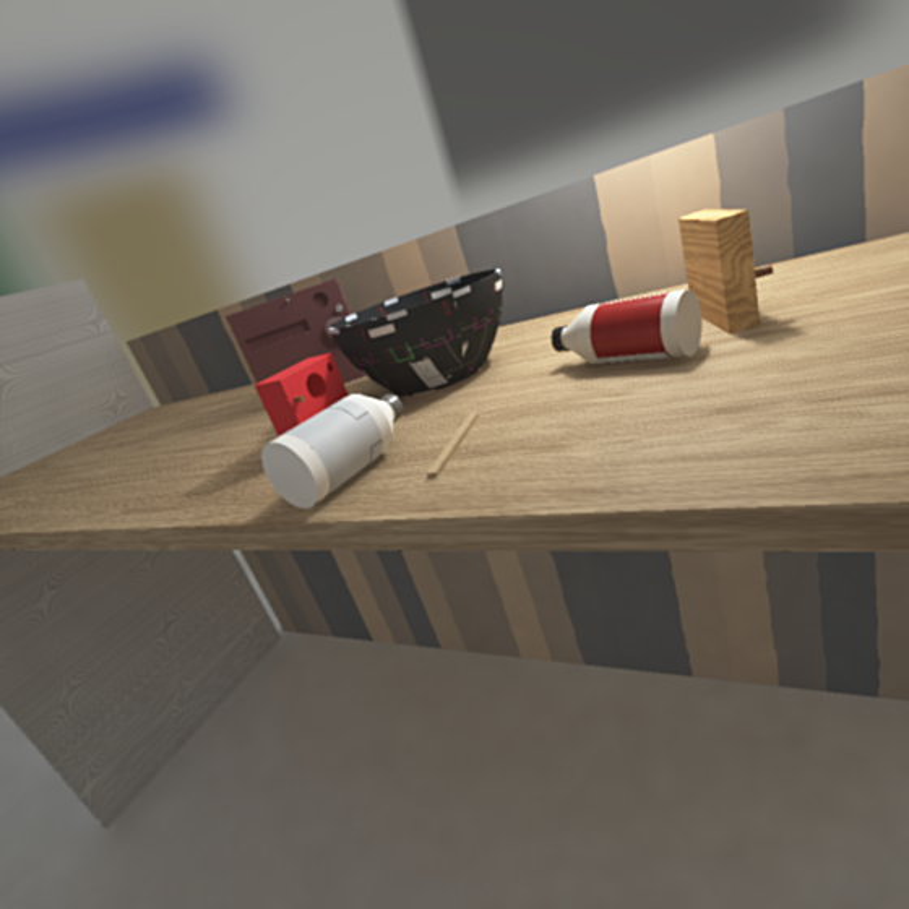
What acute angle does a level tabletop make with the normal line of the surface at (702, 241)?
about 0°

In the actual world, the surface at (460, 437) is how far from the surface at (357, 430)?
about 9.9 centimetres

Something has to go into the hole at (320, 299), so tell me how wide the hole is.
about 2.7 centimetres

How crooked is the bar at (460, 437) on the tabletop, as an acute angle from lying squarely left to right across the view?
about 71°

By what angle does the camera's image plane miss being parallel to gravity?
about 21°

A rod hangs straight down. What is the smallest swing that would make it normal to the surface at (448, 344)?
about 64°

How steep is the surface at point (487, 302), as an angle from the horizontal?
about 76°

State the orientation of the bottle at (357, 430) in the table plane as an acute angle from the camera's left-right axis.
about 56°

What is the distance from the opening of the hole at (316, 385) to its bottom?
about 2.1 centimetres

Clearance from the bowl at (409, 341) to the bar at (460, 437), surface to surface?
about 13.7 centimetres

